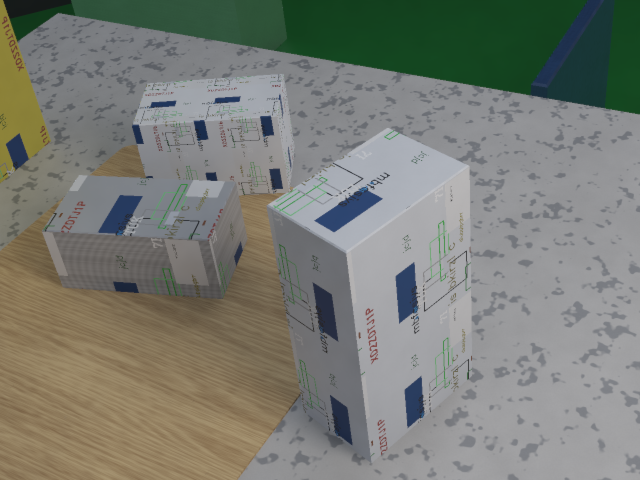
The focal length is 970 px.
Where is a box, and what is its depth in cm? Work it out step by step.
Location: (147, 235)
Opposite edges: (42, 232), (246, 241)
Apparent size = √((246 - 42)² + (241 - 232)²) = 204 px
Actual size ≈ 15.1 cm
Distance = focal length × actual size / apparent size = 970 × 15.1 / 204 = 71.8 cm
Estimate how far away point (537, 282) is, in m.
0.691
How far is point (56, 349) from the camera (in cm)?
69.0
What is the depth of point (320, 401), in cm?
59.5
